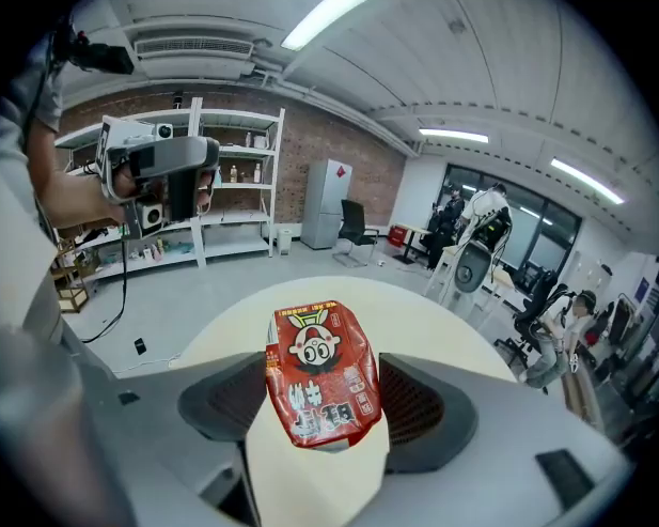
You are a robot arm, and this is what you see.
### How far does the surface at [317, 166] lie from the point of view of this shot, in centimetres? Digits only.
250.3

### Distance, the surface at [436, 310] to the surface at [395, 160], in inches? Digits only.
188.2

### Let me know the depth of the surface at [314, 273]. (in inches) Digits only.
88.4

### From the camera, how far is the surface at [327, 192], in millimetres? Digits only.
2550

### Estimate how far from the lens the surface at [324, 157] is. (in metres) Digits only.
2.819

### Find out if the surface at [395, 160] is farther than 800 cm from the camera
No.

